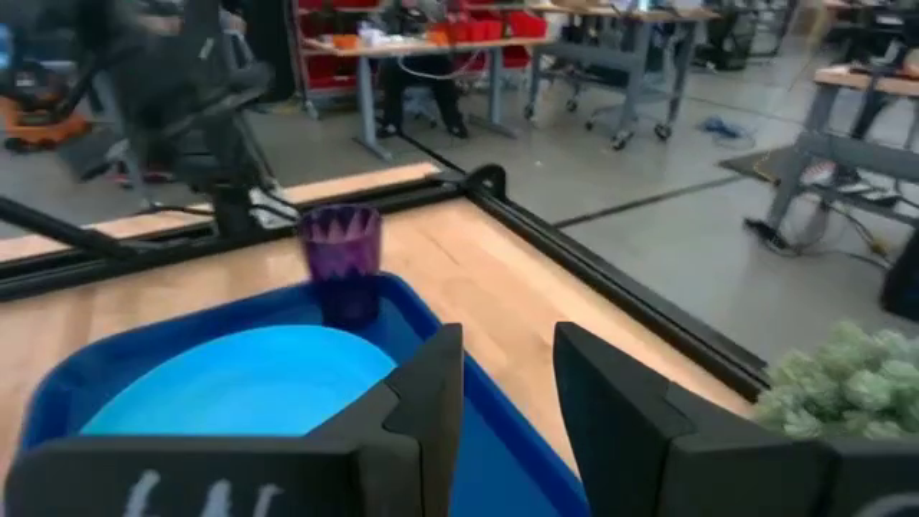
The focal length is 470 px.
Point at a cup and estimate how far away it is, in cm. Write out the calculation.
Pixel: (342, 292)
Endpoints: (309, 267), (378, 267)
Apparent size = 378 - 309 = 69 px
Physical size ≈ 6.7 cm
Distance = focal length * physical size / apparent size = 470 * 6.7 / 69 = 45.6 cm
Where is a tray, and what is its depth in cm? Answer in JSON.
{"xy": [514, 480], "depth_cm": 35.6}
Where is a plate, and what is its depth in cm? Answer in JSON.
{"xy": [266, 381], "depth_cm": 43.0}
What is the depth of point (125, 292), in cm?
55.1
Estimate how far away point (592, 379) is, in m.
0.080
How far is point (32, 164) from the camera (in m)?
3.019
